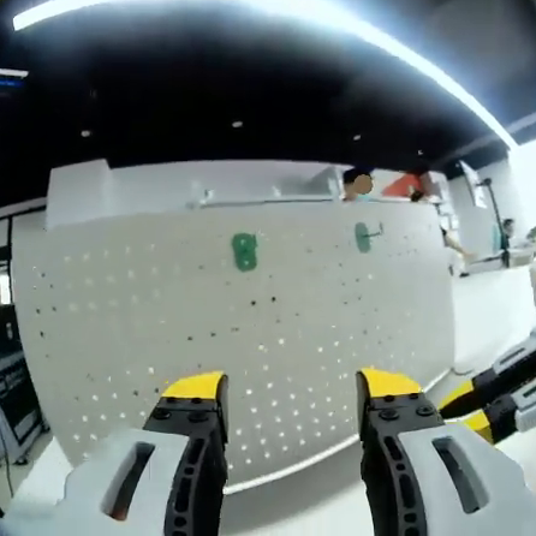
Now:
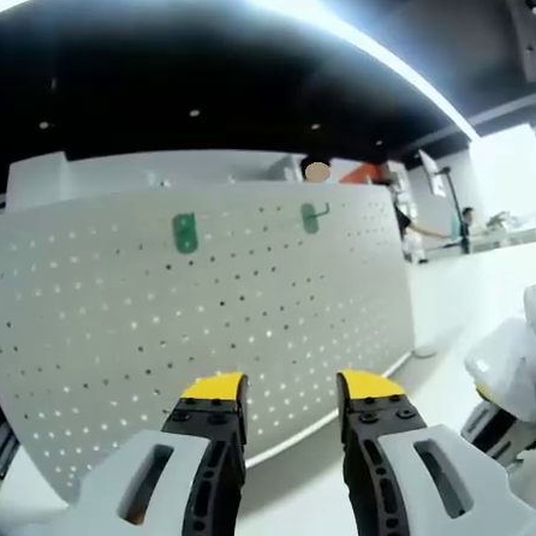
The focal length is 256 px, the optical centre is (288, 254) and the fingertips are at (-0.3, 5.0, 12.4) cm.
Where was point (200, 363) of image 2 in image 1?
[252, 377]
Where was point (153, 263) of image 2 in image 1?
[211, 280]
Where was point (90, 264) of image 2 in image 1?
[147, 280]
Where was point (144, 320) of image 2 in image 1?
[200, 334]
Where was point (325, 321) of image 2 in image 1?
[373, 338]
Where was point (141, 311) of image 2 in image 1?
[196, 326]
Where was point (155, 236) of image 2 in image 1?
[215, 254]
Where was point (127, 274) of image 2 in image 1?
[185, 290]
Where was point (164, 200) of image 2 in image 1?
[222, 220]
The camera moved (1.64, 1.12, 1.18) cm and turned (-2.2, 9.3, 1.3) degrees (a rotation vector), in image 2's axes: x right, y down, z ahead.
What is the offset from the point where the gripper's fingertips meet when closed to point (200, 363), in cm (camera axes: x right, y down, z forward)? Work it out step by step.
In image 1: (252, 377)
Lens distortion: too large to triangulate
Depth by eye: about 25.3 cm
Right of the camera: about -9.8 cm
Down from the camera: about 12.0 cm
Offset = (right, down, depth) - fingertips = (-9.8, 12.0, 25.3) - (-0.3, 5.0, 12.4) = (-9.5, 7.0, 12.9) cm
Between the fingers? no
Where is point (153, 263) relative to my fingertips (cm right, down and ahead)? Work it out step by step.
In image 1: (211, 280)
Lens distortion: too large to triangulate
Depth by eye: about 24.1 cm
Right of the camera: about -14.2 cm
Down from the camera: about 0.9 cm
Offset = (right, down, depth) - fingertips = (-14.2, 0.9, 24.1) - (-0.3, 5.0, 12.4) = (-13.9, -4.1, 11.7) cm
Between the fingers? no
